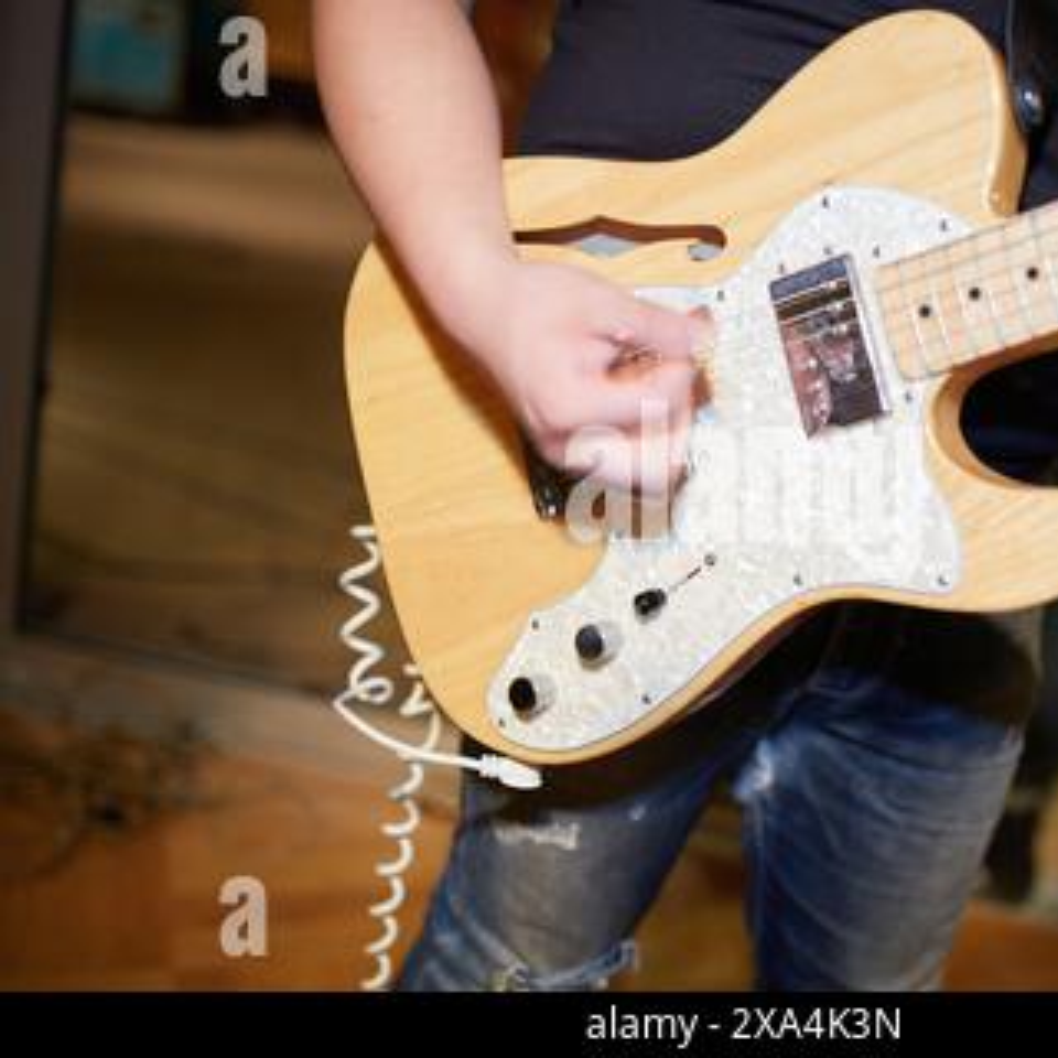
Is the separation between the ripped blue jeans near (811, 798) and the camera under 80 centimeters? Answer in JSON. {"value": false}
Is the separation between the point at (484, 864) and the camera under 200 centimeters? Answer in JSON. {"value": true}
Is the separation between the white pearloid pickguard near (752, 494) and the camera under 160 centimeters? Answer in JSON. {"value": true}
Is the separation between the white coiled cable near (408, 752) and the camera under 200 centimeters? Answer in JSON. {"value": true}
Is the separation between the natural wood guitar body near (738, 193) and the camera under 200 centimeters? Answer in JSON. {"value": true}
Is the separation between the point at (414, 41) and the camera under 60 centimeters? Answer in JSON. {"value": false}
